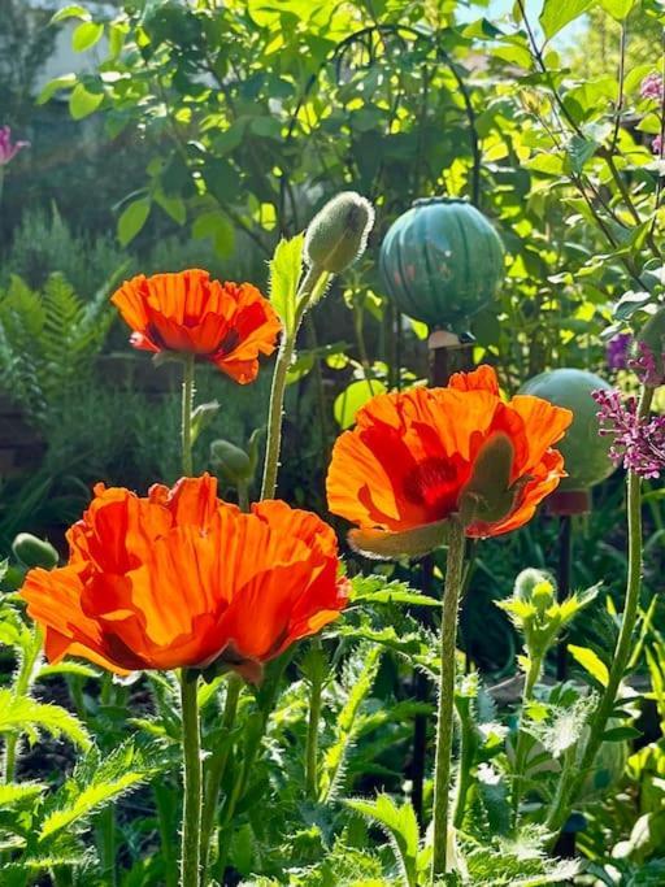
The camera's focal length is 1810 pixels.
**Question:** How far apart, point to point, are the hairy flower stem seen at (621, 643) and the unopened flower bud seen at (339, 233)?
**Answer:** Just about 27.8 cm.

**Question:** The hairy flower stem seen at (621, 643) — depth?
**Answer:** 100.7 cm from the camera.

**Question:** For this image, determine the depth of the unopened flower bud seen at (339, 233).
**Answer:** Around 94.7 cm.

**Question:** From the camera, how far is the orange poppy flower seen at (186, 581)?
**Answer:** The orange poppy flower seen at (186, 581) sits about 71.4 cm away.

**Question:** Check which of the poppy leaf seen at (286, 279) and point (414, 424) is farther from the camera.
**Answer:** The poppy leaf seen at (286, 279) is the farther one.

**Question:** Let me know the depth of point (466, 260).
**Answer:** The depth is 124.8 cm.

